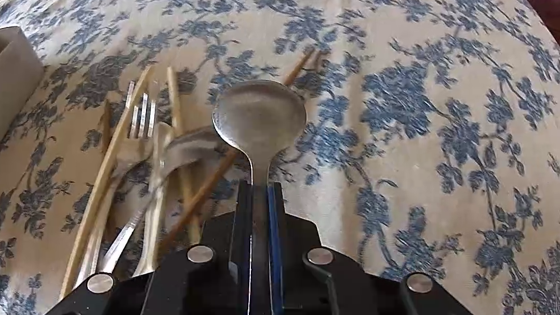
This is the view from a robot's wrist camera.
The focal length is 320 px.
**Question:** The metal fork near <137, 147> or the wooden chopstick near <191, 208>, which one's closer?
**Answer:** the wooden chopstick

